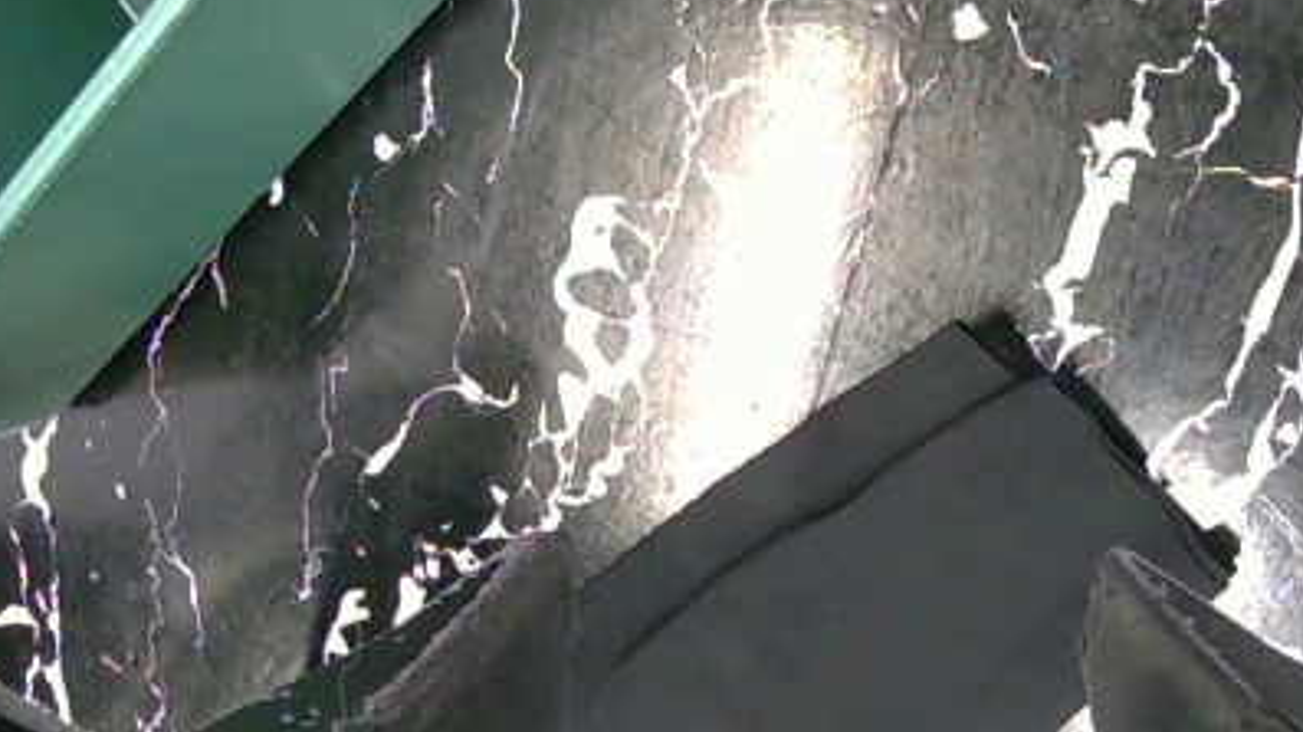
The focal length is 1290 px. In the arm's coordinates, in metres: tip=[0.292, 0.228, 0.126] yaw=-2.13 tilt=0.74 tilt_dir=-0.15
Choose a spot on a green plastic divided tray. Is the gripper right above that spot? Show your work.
Green plastic divided tray: at (67, 24)
Going straight down, the gripper lands at: (1025, 395)
Gap right in the picture: about -0.208 m
Gap up in the picture: about 0.078 m
Picture right, in the arm's axes = (cos(yaw), sin(yaw)) = (cos(-2.13), sin(-2.13)) = (-0.531, -0.848)
Picture up, in the arm's axes = (-sin(yaw), cos(yaw)) = (0.848, -0.531)
Move = gap right * picture right + gap up * picture up = -0.208 * (-0.531, -0.848) + 0.078 * (0.848, -0.531) = (0.177, 0.135) m
Target = tip + move = (0.292, 0.228) + (0.177, 0.135) = (0.469, 0.363) m
Distance to move = sqrt(0.177^2 + 0.135^2) = 0.223 m
Lined up (within 0.02 m)? 0.223 >= 0.02, so no
